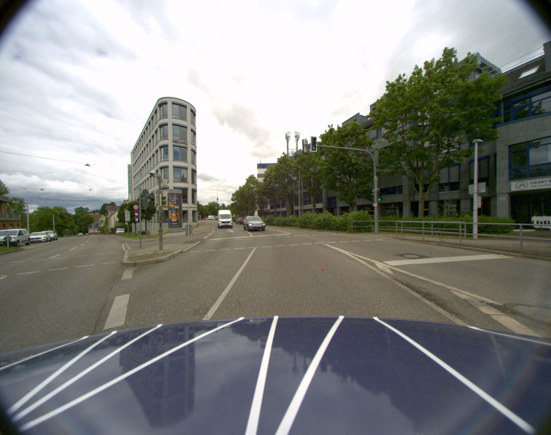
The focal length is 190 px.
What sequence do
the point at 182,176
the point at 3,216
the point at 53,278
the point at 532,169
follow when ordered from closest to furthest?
the point at 53,278 < the point at 532,169 < the point at 182,176 < the point at 3,216

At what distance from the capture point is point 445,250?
7.93 meters

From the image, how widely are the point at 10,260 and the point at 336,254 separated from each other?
17.2 metres

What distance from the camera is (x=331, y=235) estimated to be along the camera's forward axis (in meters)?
14.8

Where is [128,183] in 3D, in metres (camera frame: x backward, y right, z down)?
(-54.80, -42.01, -10.28)

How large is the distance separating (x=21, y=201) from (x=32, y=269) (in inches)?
4543

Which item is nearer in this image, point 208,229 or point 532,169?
point 532,169

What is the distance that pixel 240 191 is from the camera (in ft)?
221

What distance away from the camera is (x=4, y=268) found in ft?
27.3

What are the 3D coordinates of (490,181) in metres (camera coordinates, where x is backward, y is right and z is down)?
(-18.07, 19.99, -3.55)

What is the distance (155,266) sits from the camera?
23.8ft

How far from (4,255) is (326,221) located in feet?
76.9

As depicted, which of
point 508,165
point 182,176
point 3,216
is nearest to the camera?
point 508,165

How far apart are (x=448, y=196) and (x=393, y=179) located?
572 cm

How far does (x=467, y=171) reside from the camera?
20.1 metres

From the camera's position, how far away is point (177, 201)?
70.4 ft

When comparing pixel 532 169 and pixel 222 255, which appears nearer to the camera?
pixel 222 255

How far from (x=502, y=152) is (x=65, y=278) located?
2737cm

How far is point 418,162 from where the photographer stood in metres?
18.1

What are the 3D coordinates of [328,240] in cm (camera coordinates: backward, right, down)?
(-1157, 313, 128)

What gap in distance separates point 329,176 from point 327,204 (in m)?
6.57

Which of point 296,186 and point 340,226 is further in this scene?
point 296,186

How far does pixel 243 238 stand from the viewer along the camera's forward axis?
1509 cm
